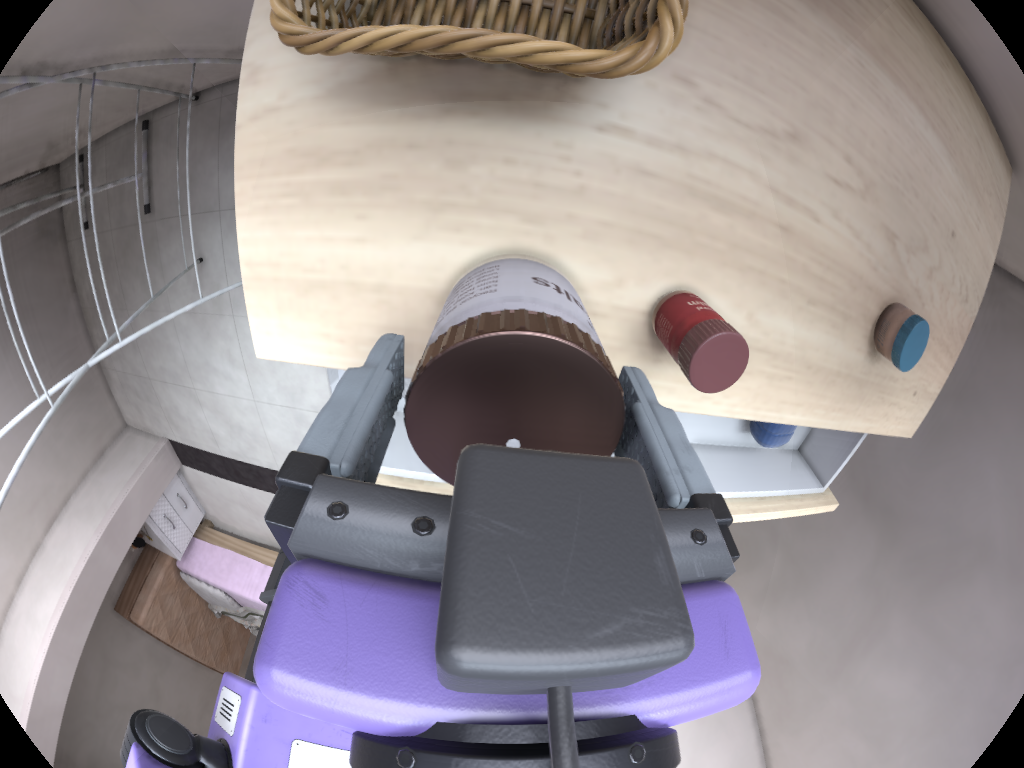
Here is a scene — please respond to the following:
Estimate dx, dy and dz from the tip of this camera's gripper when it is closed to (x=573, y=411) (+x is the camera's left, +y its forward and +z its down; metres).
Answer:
(-0.021, -0.036, 0.013)

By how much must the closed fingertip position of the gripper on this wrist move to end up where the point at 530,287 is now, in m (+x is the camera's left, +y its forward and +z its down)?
(-0.007, -0.020, -0.035)

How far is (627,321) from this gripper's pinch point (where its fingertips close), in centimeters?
9.5

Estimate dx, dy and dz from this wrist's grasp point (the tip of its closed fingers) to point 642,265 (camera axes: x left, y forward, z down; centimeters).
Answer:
(-7.5, 3.2, -6.5)

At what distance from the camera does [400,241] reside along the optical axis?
0.18 m

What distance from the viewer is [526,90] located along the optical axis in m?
0.14

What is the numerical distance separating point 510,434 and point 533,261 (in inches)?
3.68

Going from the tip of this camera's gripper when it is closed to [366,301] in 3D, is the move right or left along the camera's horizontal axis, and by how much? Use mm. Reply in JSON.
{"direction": "left", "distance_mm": 88}

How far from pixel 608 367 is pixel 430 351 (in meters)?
0.06

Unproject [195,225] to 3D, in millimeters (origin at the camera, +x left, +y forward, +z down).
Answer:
(1123, 841, -563)

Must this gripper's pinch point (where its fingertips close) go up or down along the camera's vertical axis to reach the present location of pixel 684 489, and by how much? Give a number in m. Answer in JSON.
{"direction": "down", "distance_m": 0.035}

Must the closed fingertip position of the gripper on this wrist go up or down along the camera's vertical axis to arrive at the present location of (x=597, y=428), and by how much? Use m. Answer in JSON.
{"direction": "down", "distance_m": 0.019}

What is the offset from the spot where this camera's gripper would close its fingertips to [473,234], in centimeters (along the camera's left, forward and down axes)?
(2.1, 2.4, -7.7)

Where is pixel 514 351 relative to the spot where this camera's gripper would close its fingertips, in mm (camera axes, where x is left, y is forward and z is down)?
(-1, -49, -7)

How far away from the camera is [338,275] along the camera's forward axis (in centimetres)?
19.2

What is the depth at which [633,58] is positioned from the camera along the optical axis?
0.08m

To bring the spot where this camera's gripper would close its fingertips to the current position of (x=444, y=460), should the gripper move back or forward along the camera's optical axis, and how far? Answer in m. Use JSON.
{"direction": "back", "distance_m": 0.023}

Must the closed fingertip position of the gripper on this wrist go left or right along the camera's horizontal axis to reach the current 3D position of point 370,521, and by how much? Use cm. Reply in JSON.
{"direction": "left", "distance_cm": 2.7}

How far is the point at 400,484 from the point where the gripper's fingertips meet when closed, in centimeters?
26.3

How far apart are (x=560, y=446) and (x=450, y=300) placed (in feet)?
0.27
